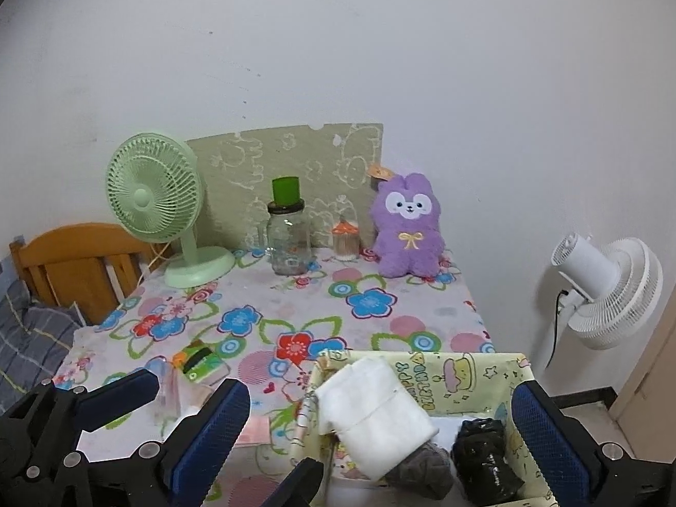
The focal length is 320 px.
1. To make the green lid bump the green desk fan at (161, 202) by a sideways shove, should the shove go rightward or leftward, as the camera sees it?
leftward
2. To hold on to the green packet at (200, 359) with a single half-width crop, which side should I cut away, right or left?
right
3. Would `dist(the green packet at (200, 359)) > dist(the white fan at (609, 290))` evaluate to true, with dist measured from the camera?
no
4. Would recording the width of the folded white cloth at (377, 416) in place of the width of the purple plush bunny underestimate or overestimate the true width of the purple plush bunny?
underestimate
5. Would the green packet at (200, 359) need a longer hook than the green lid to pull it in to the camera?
no
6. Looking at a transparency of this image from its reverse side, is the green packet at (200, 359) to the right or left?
right
